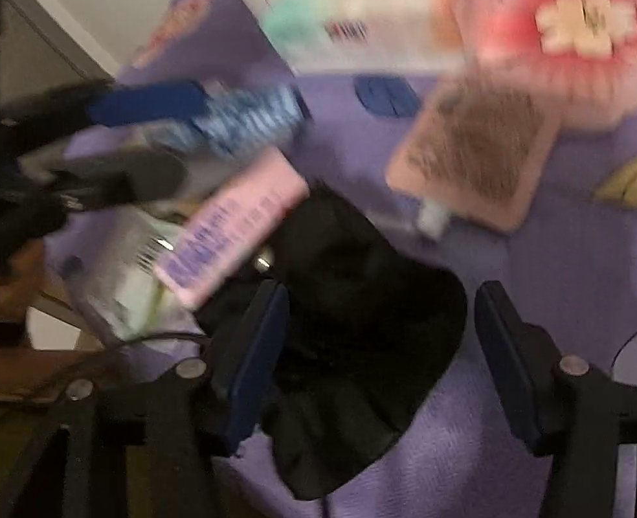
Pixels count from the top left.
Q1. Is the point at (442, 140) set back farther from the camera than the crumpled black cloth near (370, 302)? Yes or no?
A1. Yes.

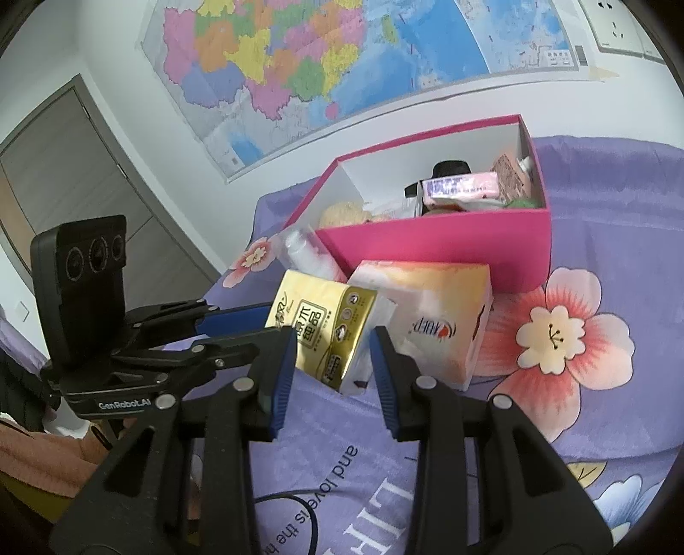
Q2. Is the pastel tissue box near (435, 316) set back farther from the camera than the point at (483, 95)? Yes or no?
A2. No.

